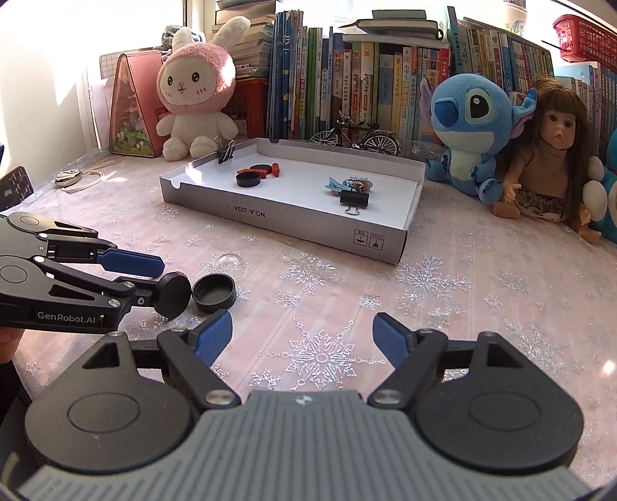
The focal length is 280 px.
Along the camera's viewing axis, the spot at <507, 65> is 36.4 centimetres out.
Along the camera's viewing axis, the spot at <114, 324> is 13.0 centimetres out.
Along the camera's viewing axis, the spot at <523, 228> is 30.8 centimetres out.
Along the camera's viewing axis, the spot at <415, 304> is 20.6 centimetres out.
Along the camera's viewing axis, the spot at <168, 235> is 28.1 centimetres out.
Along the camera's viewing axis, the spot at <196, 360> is 7.0 centimetres out.
